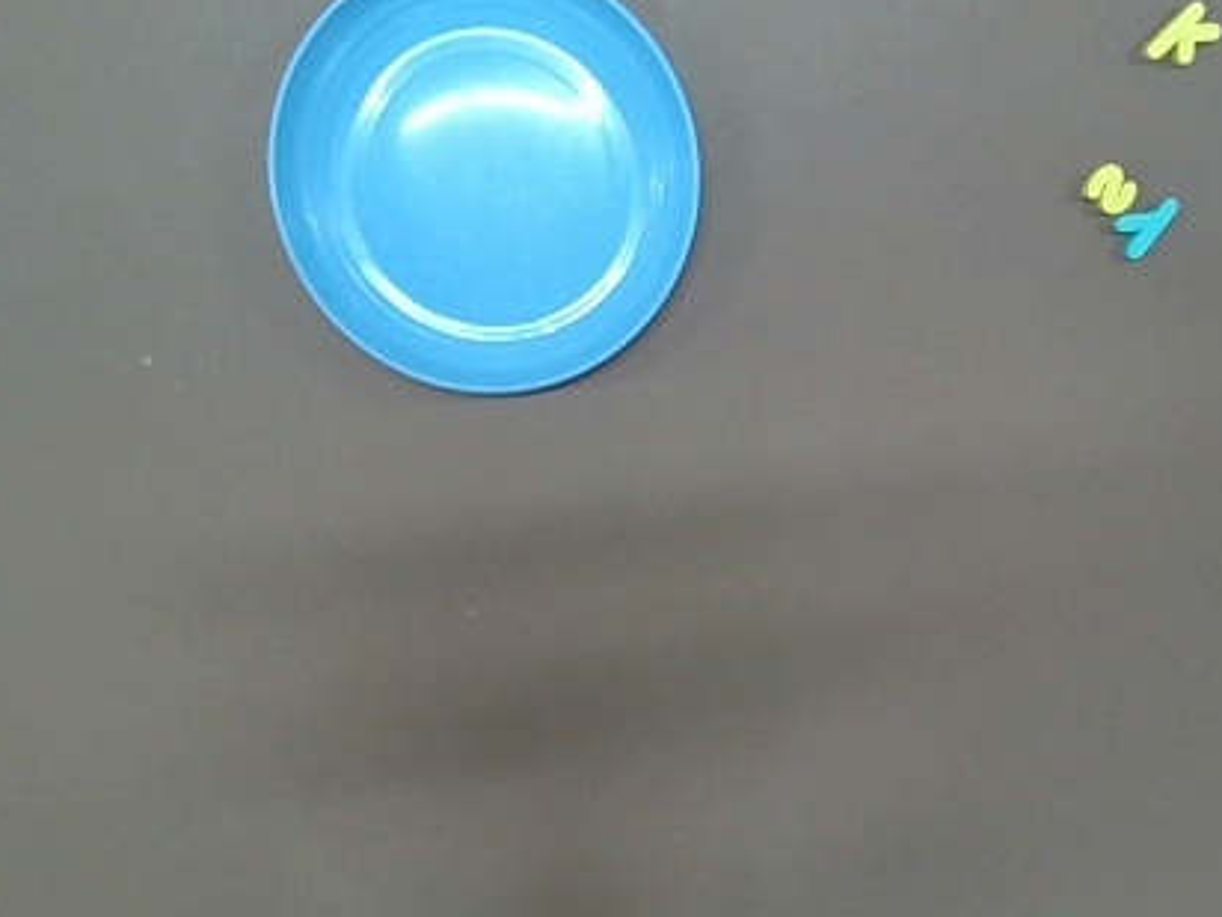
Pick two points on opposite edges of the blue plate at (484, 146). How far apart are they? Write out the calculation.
Physical size: about 19.7 cm
Opposite edges: (271, 169), (698, 169)
Size in pixels = 698 - 271 = 427 px
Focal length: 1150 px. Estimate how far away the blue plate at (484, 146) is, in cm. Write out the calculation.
Depth = focal length * physical size / size in pixels = 1150 * 19.7 / 427 = 53.1 cm
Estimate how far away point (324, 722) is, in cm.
62.8
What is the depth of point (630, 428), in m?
0.59
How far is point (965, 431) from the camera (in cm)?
60.9
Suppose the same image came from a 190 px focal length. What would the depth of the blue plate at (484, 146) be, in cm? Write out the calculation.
Depth = focal length * physical size / size in pixels = 190 * 19.7 / 427 = 8.8 cm
